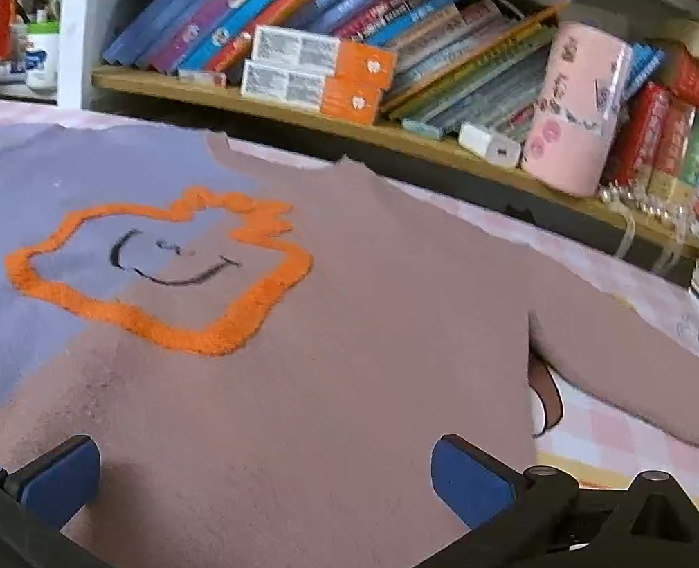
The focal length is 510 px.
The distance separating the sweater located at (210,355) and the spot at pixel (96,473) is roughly 0.082 m.
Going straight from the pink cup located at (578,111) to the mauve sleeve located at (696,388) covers 0.275 m.
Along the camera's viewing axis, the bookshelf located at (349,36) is 0.525 m out.
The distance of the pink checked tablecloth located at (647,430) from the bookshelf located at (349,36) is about 0.475 m.
